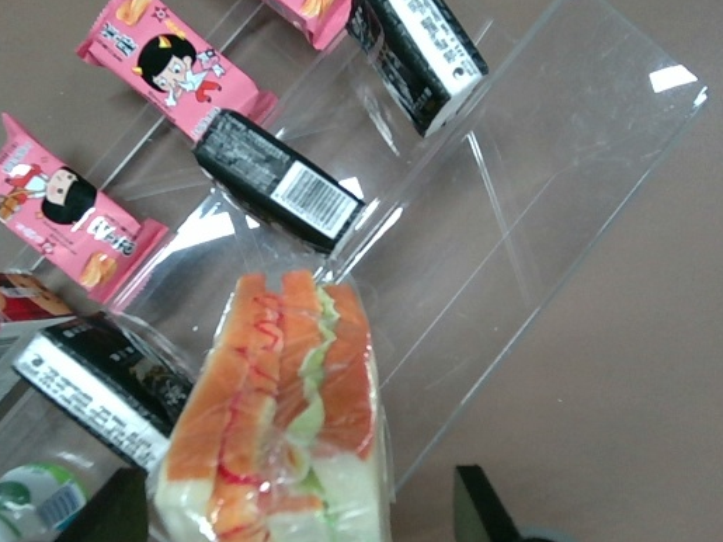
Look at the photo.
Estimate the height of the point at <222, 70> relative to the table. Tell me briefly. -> Relative to the table, the height of the point at <222, 70> is 0.067 metres.
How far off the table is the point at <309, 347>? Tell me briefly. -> Relative to the table, the height of the point at <309, 347> is 0.207 metres.
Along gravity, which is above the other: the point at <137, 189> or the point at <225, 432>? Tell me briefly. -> Of the point at <137, 189> and the point at <225, 432>, the point at <225, 432> is higher.
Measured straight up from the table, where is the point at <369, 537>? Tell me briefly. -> Measured up from the table, the point at <369, 537> is at 0.240 metres.
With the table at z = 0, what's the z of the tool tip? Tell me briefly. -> The fingertips are 0.211 metres off the table.
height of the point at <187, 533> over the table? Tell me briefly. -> Measured up from the table, the point at <187, 533> is at 0.246 metres.
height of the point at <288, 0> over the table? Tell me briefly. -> Measured up from the table, the point at <288, 0> is at 0.065 metres.
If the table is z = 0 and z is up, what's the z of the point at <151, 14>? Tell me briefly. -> Relative to the table, the height of the point at <151, 14> is 0.067 metres.
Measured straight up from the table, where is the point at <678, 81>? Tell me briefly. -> The point at <678, 81> is 0.000 metres above the table.
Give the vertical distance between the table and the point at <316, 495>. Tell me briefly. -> Measured up from the table, the point at <316, 495> is at 0.250 metres.
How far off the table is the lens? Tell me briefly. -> The camera is 0.369 metres above the table.
